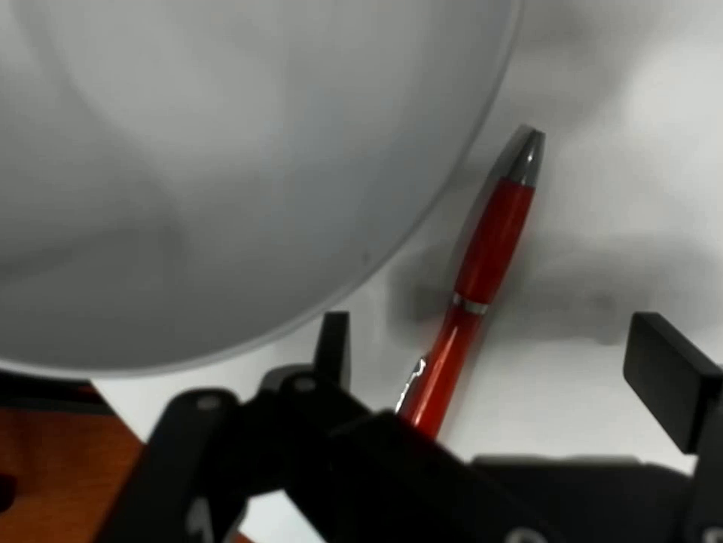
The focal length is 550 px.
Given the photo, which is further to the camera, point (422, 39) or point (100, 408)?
point (100, 408)

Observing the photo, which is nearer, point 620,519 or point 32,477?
point 620,519

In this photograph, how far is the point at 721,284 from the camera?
0.17 m

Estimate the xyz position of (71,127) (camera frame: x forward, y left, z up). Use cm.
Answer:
(15.9, 8.1, 4.1)

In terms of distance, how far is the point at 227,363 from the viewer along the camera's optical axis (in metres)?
0.20

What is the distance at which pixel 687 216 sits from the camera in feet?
0.54

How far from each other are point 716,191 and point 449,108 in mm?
101

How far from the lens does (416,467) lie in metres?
0.09

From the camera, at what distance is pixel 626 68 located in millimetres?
152

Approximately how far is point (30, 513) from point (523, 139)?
1394mm

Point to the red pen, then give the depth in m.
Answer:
[492, 248], 0.163 m

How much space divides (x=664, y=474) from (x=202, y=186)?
132 mm

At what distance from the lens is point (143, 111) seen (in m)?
0.16

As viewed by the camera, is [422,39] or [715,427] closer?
[715,427]

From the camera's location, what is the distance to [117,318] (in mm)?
130

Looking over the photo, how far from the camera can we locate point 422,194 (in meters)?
0.10

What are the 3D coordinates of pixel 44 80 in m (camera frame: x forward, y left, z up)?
(0.156, 0.087, 0.053)

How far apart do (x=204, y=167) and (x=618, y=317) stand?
0.451 feet
